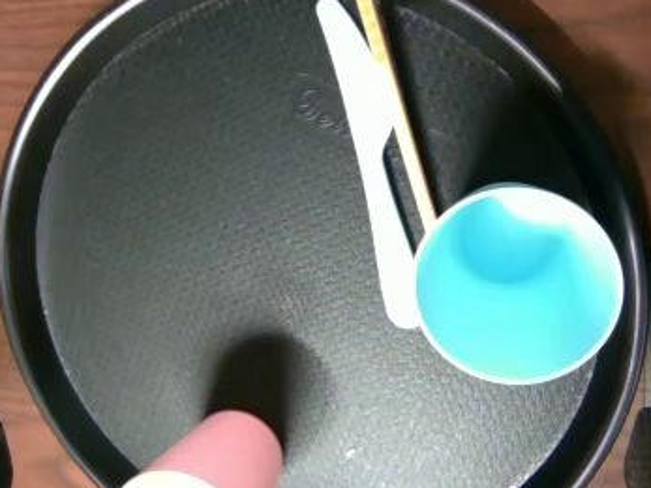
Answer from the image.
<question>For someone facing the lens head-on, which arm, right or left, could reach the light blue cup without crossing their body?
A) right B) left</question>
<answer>B)</answer>
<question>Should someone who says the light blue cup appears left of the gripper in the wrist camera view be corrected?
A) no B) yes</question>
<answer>B)</answer>
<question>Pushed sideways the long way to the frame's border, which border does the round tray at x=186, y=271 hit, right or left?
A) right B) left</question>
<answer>A)</answer>
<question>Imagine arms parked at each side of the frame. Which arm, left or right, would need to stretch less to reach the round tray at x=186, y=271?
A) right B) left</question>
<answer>B)</answer>
